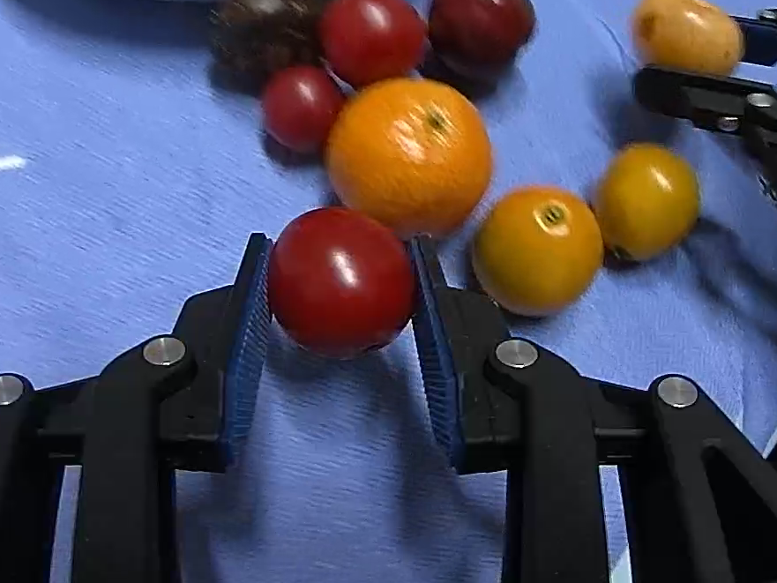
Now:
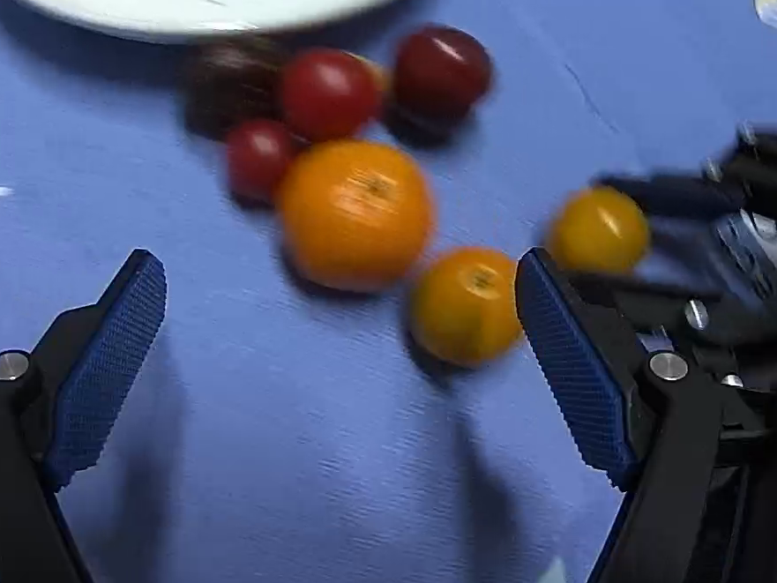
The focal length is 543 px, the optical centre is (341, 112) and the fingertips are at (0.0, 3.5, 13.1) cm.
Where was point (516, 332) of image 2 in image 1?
[594, 269]
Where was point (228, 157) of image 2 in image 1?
[264, 110]
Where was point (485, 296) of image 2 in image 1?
[560, 234]
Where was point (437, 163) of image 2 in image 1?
[485, 113]
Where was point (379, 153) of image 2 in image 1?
[434, 89]
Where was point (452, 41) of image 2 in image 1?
out of view
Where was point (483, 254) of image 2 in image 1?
[550, 192]
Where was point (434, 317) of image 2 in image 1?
[505, 260]
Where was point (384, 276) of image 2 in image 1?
[448, 219]
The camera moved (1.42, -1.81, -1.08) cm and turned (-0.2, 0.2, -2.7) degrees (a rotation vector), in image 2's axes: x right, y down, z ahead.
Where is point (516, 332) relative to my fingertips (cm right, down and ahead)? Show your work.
Same point in image 1: (594, 269)
Lens distortion: too large to triangulate
Depth: about 14.3 cm
Right of the camera: about 5.1 cm
Down from the camera: about 6.4 cm
Offset = (right, down, depth) - fingertips = (5.1, 6.4, 14.3) - (0.0, 3.5, 13.1) = (5.1, 2.9, 1.2) cm
Would closing now pinch that exact spot? no
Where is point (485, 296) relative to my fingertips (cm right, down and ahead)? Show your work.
Same point in image 1: (560, 234)
Lens distortion: too large to triangulate
Depth: about 14.0 cm
Right of the camera: about 4.0 cm
Down from the camera: about 5.1 cm
Offset = (right, down, depth) - fingertips = (4.0, 5.1, 14.0) - (0.0, 3.5, 13.1) = (4.0, 1.6, 0.9) cm
Would closing now pinch that exact spot? maybe
